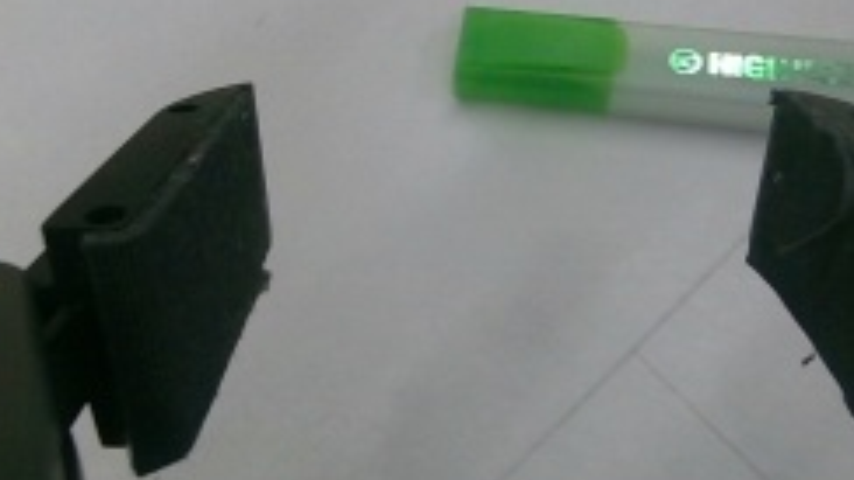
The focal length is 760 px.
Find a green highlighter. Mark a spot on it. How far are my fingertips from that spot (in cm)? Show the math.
Where the fingertips would meet: at (495, 177), depth ~ 10.8 cm
Green highlighter: at (572, 61), depth ~ 18.6 cm
Ahead = object depth - fingertip depth = 18.6 - 10.8 = 7.8 cm
Right of the fingertips ~ 2.2 cm
Down from the fingertips ~ -3.2 cm
Total distance = sqrt(ahead**2 + right**2 + down**2) = sqrt(7.8**2 + 2.2**2 + (-3.2)**2) = 8.7 cm
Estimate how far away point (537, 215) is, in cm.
18.3
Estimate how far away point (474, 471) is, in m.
0.162
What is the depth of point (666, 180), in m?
0.185
